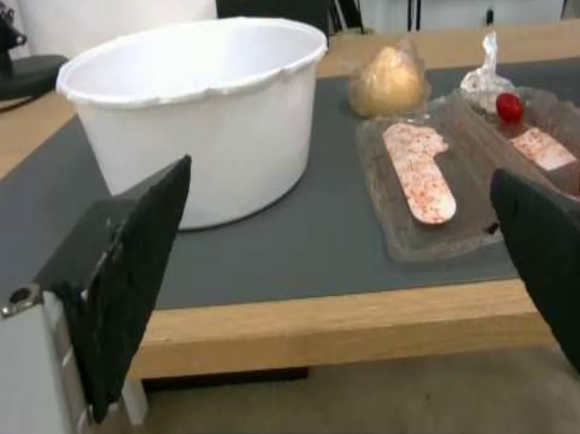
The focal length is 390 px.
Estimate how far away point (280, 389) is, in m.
1.196
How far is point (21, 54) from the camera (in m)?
0.839
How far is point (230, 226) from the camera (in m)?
0.316
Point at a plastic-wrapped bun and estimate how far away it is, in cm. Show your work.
Location: (391, 85)
Edges: (349, 96), (423, 70)
Size in pixels = √((423 - 349)² + (96 - 70)²) = 78 px
Physical size ≈ 8.9 cm
Distance from the camera = focal length · physical size / size in pixels = 390 · 8.9 / 78 = 44.5 cm
